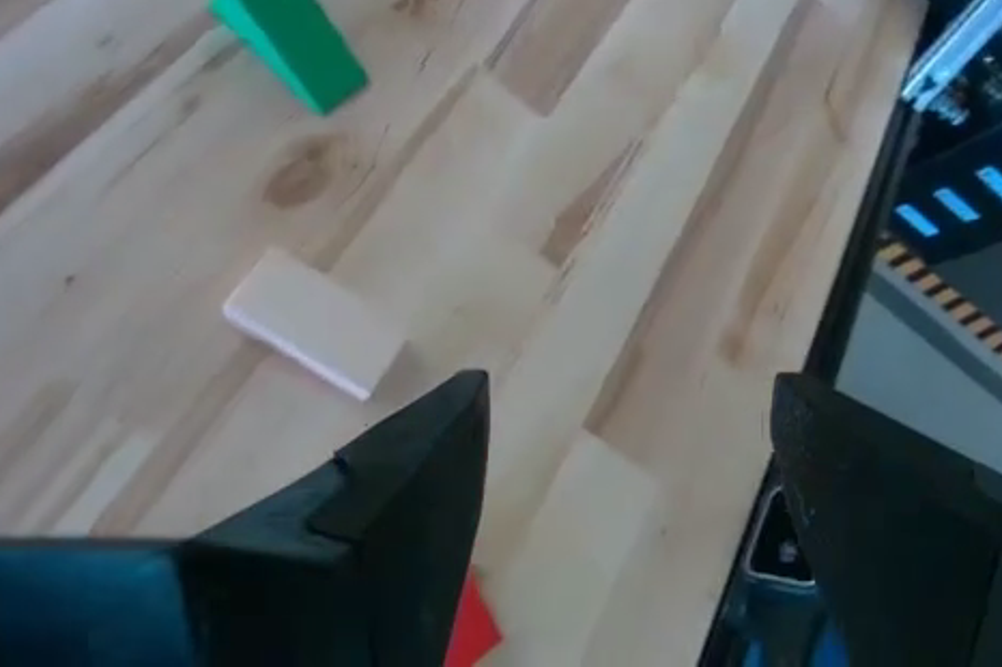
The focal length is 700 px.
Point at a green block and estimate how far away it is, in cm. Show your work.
Location: (265, 7)
Edges: (262, 58), (323, 14)
Size in the image = √((323 - 262)² + (58 - 14)²) = 75 px
Actual size ≈ 3.2 cm
Distance = focal length · actual size / size in the image = 700 · 3.2 / 75 = 29.9 cm
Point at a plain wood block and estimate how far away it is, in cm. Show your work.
Location: (289, 308)
Edges: (246, 280), (390, 367)
Size in the image = √((390 - 246)² + (367 - 280)²) = 168 px
Actual size ≈ 6.0 cm
Distance = focal length · actual size / size in the image = 700 · 6.0 / 168 = 25.0 cm
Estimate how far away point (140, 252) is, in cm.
25.1
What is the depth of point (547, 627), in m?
0.275
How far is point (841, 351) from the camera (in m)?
0.383
